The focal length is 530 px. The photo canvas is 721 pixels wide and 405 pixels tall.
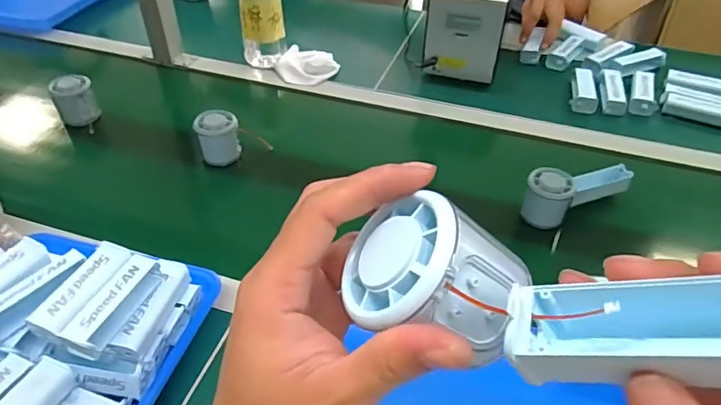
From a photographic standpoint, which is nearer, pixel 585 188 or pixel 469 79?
pixel 585 188

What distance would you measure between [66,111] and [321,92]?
1.294 ft

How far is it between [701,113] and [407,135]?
0.520 meters

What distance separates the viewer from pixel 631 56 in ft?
3.171

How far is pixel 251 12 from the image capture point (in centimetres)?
89.8

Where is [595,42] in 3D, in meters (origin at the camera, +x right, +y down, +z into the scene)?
(0.443, -0.300, 0.999)

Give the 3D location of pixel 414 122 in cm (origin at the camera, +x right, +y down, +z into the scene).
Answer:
(11.3, -16.4, 109.4)

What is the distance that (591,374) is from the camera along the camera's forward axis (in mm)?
165

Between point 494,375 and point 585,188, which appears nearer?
point 494,375

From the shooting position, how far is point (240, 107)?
1.007 m

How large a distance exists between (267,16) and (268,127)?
211mm

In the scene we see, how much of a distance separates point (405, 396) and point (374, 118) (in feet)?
2.348

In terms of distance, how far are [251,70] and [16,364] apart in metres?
0.649

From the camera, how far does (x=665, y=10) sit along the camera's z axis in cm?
104.7

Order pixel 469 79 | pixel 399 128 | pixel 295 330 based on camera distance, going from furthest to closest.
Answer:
pixel 399 128
pixel 469 79
pixel 295 330

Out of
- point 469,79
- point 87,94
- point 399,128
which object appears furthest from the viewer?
point 399,128

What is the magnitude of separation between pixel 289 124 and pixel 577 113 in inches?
20.78

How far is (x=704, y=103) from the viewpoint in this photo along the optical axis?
33.40 inches

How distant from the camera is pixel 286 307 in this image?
199 mm

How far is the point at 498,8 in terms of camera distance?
0.834m

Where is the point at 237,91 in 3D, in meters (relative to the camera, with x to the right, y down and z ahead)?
(-0.227, -0.206, 0.996)

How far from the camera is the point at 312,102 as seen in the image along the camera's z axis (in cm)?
104.4

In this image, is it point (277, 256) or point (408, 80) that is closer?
point (277, 256)
